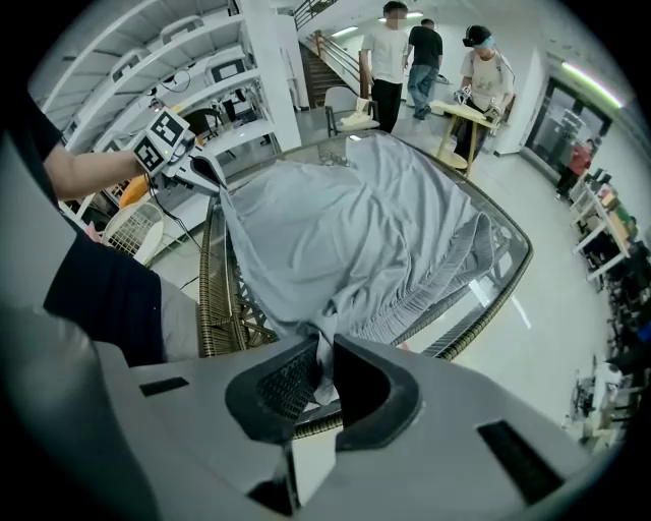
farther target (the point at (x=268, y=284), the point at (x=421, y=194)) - The point at (x=421, y=194)
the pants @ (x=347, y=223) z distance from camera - 24.2 centimetres
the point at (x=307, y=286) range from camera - 19.8 centimetres
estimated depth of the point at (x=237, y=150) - 144.9 centimetres
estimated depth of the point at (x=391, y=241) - 21.0 centimetres
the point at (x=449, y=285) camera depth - 16.2 centimetres
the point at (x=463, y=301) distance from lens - 17.9 centimetres
